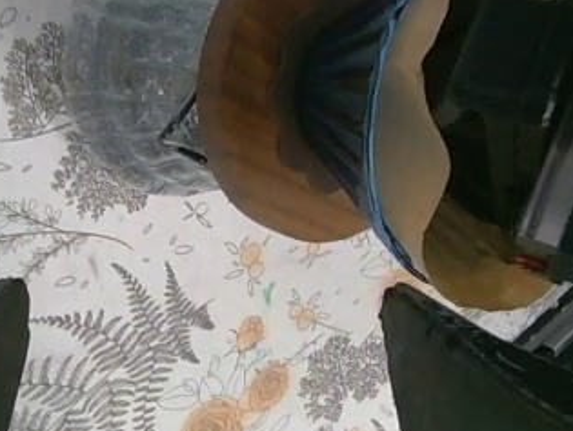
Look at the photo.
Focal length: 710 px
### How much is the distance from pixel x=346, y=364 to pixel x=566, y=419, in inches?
14 inches

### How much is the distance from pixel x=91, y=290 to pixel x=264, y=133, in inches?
6 inches

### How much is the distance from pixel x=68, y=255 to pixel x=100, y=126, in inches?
2 inches

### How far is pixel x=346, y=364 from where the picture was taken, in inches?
17 inches

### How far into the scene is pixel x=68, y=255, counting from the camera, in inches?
12 inches

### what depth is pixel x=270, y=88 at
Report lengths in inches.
8 inches

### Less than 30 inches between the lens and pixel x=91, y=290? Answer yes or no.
yes

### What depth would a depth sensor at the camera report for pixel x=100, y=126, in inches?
11 inches

